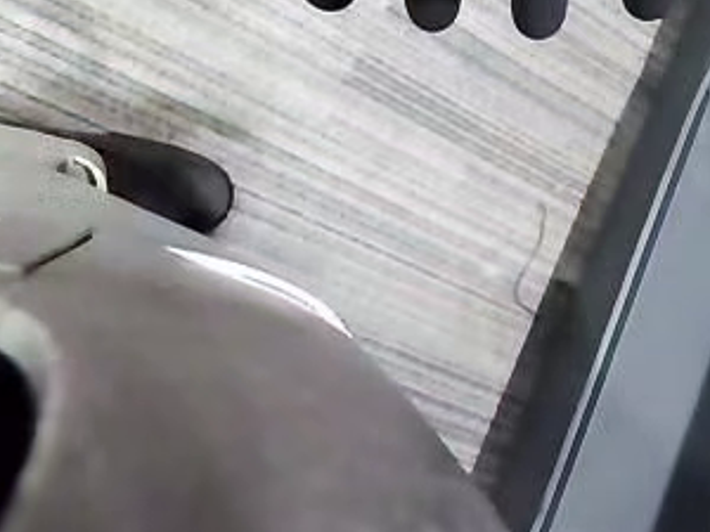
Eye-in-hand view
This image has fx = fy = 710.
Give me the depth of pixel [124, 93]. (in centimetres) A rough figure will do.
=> 58 centimetres.
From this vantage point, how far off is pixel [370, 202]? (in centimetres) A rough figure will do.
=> 63 centimetres.
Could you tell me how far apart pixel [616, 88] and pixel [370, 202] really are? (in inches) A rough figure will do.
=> 11 inches.
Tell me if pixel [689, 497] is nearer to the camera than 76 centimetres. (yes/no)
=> Yes.
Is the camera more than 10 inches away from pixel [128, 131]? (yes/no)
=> Yes.
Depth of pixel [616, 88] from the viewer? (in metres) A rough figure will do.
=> 0.68 metres.
